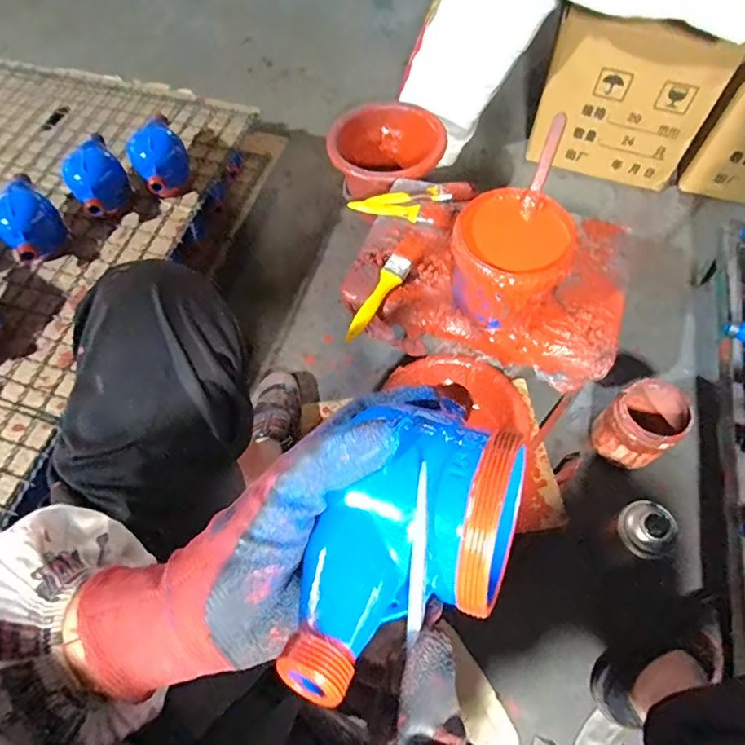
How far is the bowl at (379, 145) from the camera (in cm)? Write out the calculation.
Edges: (332, 165), (441, 122)
Actual span across the line of sight ~ 22.6 cm
Span in pixels = sqrt((441 - 332)**2 + (165 - 122)**2) = 117 px
Focal length ~ 500 px
Distance = focal length * actual span / span in pixels = 500 * 22.6 / 117 = 96.6 cm
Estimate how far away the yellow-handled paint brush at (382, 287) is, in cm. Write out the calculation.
Edges: (424, 235), (345, 341)
Actual span across the line of sight ~ 19.1 cm
Span in pixels = sqrt((424 - 345)**2 + (341 - 235)**2) = 132 px
Distance = focal length * actual span / span in pixels = 500 * 19.1 / 132 = 72.3 cm
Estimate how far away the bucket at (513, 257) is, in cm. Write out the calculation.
Edges: (502, 187), (502, 326)
Actual span across the line of sight ~ 18.2 cm
Span in pixels = 326 - 187 = 139 px
Distance = focal length * actual span / span in pixels = 500 * 18.2 / 139 = 65.5 cm
